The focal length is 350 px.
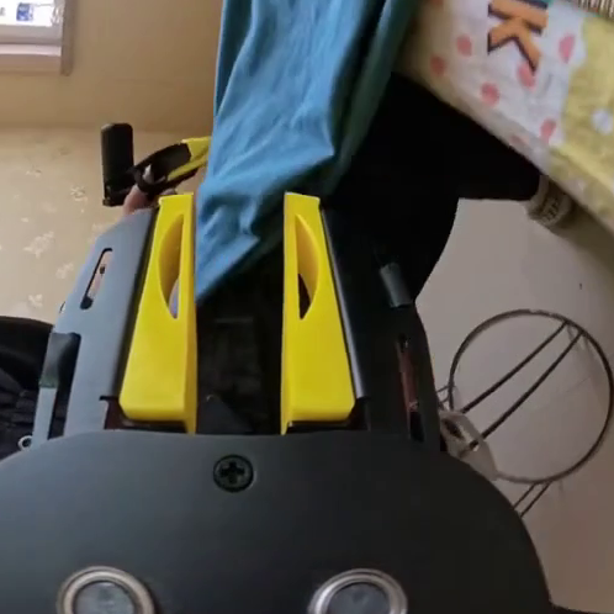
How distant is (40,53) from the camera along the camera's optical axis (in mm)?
775

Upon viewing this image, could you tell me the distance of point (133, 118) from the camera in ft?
4.048

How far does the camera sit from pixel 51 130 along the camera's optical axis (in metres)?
1.062

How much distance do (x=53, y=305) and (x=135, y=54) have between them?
103.0 centimetres

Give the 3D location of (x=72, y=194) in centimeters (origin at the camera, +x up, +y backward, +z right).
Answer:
(35.2, -95.7, -80.1)

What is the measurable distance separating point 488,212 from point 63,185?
131.2 centimetres

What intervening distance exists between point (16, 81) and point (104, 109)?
15.89 inches

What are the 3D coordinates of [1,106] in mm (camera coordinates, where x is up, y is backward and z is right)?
(737, -857, -1216)

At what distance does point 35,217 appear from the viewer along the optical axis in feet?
2.745

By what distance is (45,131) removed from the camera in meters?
1.042

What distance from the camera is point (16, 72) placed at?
785 mm

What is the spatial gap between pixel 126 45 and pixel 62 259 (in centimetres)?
89.2

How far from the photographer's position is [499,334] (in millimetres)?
785

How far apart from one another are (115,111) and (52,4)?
545 millimetres

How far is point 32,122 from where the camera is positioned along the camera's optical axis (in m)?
0.991

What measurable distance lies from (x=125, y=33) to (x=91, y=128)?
1.521 ft

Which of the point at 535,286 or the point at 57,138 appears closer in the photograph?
the point at 535,286

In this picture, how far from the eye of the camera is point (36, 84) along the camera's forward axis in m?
0.873

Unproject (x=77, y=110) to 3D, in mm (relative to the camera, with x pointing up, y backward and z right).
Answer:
(782, -1060, -951)
